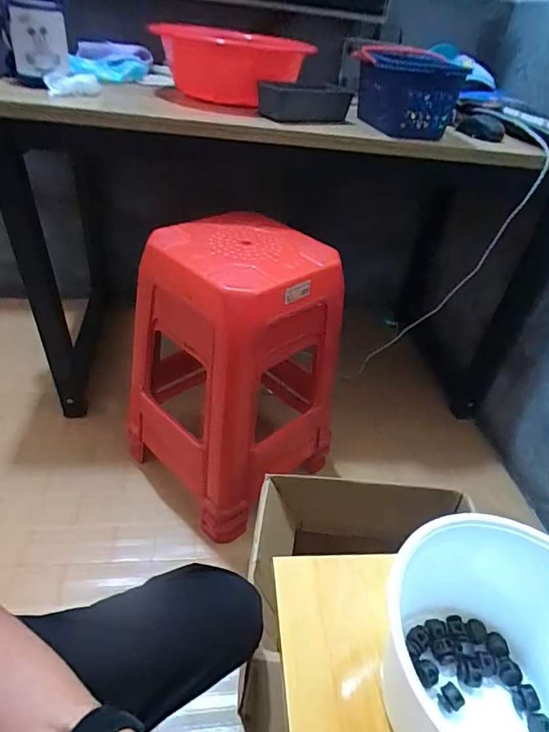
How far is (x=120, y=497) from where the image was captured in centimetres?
103.3

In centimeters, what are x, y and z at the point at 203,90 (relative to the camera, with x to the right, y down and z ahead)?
(-14.5, -56.3, 93.7)

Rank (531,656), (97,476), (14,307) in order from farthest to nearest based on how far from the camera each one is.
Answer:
(14,307)
(97,476)
(531,656)

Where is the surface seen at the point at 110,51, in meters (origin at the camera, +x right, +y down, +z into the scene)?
(-0.387, -0.743, 1.082)

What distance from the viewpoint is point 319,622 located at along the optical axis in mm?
383

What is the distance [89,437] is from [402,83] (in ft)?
3.39

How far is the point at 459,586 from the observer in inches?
14.69

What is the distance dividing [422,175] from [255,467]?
66.2cm

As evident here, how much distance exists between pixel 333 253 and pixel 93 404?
779 millimetres

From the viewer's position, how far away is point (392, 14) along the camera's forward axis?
125.4 centimetres

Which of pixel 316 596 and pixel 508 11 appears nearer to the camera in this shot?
pixel 316 596

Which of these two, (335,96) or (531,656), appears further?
(335,96)

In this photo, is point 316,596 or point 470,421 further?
point 470,421

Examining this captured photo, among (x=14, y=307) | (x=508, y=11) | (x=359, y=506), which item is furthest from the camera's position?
(x=14, y=307)

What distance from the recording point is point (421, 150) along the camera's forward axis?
2.788ft

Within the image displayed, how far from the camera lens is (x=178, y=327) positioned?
2.735 ft

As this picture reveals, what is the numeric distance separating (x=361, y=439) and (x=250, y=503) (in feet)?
2.31

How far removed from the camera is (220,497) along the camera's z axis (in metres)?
0.93

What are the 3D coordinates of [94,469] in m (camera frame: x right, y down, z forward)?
(-0.432, 0.248, 1.102)

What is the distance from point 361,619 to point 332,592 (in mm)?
31

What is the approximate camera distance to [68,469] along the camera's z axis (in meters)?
1.10

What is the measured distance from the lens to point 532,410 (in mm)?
1147

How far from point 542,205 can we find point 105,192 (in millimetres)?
1028
